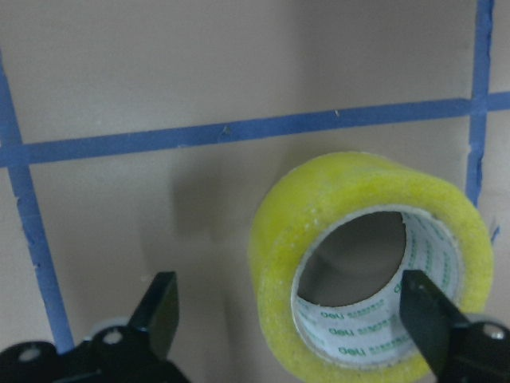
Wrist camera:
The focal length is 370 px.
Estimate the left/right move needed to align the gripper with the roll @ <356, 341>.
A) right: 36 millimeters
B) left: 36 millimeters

A

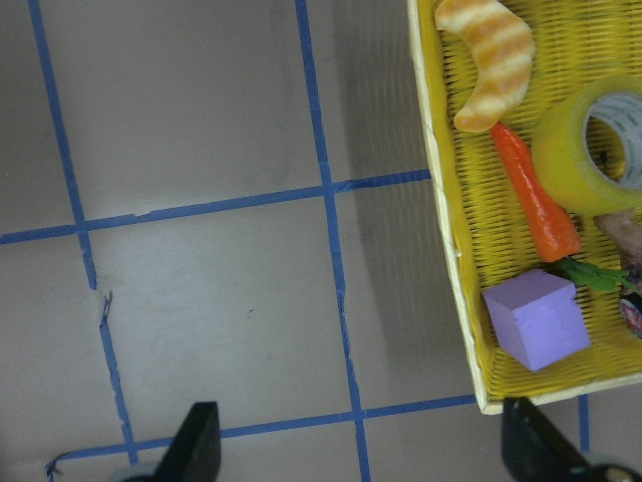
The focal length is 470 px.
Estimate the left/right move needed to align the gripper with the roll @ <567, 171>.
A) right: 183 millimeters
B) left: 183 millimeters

A

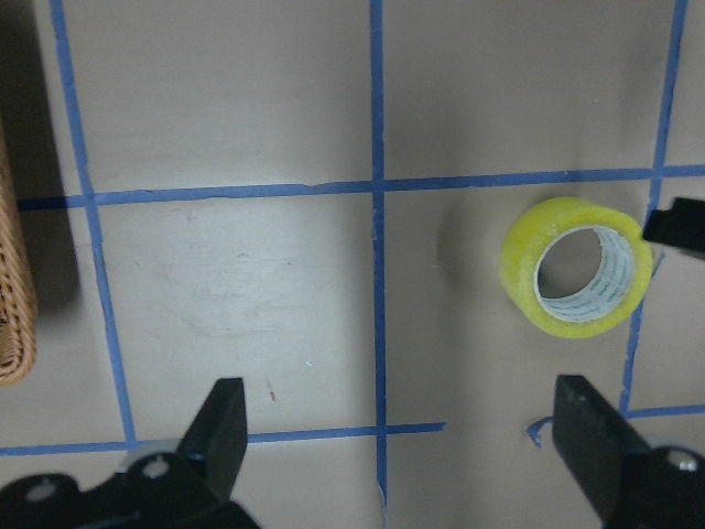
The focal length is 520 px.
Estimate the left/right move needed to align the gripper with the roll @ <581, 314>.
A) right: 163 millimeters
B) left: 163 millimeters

A

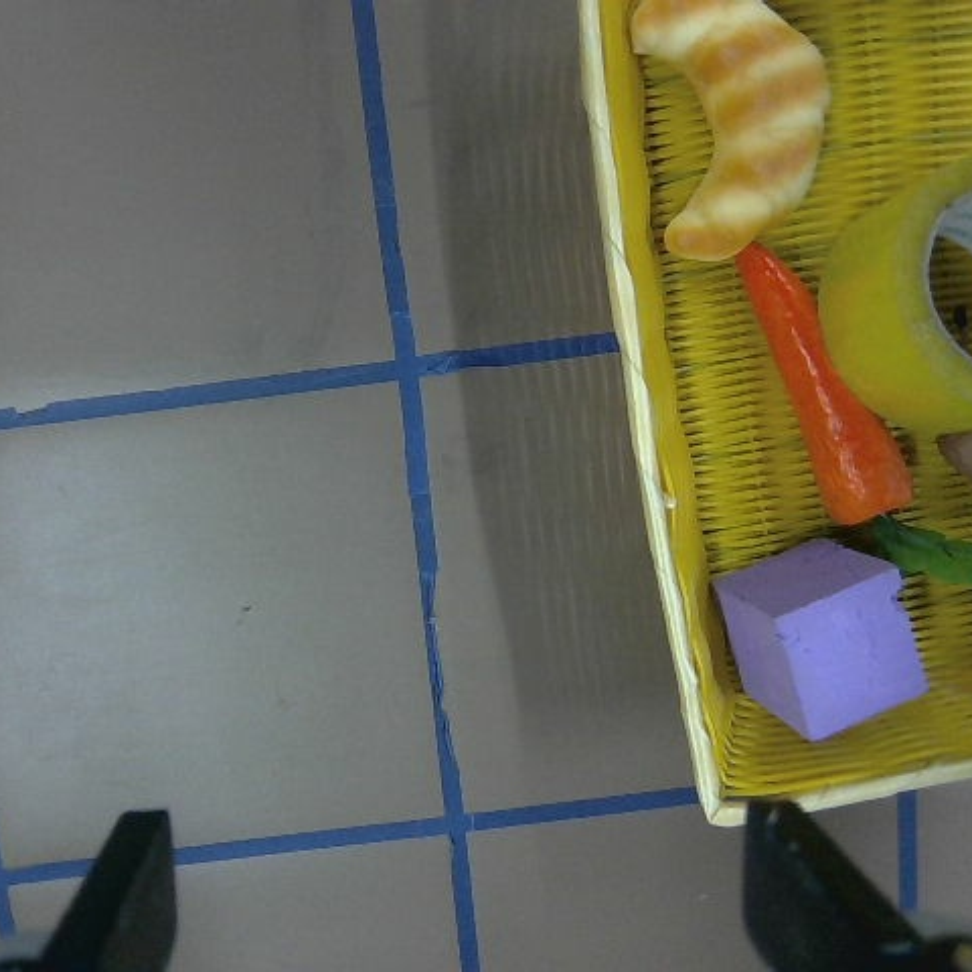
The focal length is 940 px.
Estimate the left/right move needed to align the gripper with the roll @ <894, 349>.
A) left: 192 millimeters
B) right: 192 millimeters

B

